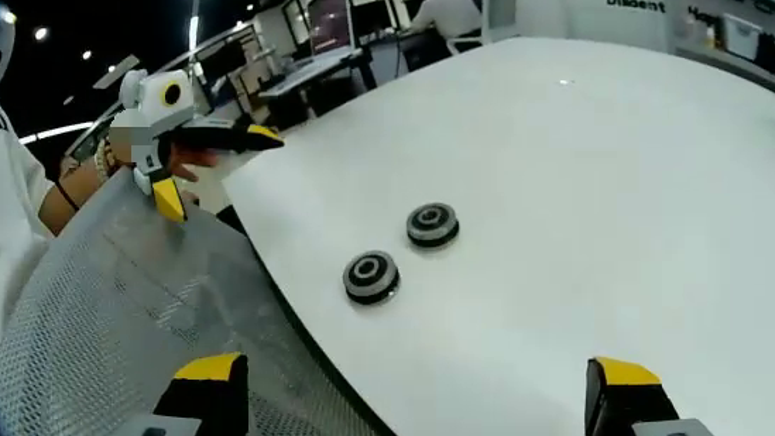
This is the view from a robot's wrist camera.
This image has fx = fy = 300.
Operator: width check, the small metal wheel at pixel x=371, y=274 vs 2 centimetres: is it wider
Answer yes or no.
Robot: Yes
Operator: Please report the distance between the lens and the small metal wheel at pixel x=371, y=274.
Robot: Approximately 21.6 centimetres
